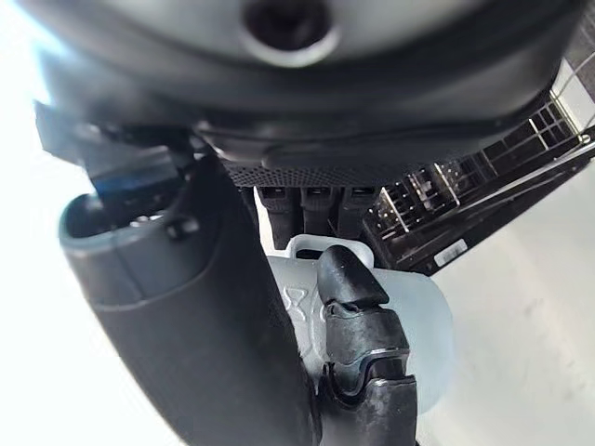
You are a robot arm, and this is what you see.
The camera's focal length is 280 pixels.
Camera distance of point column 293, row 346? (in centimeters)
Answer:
7.7
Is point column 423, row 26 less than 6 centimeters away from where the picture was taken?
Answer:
Yes.
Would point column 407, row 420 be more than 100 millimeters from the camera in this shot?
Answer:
No.
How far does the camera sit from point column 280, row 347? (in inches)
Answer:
2.8
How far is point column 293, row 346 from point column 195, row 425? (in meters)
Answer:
0.029
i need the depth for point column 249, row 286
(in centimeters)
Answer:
6.2
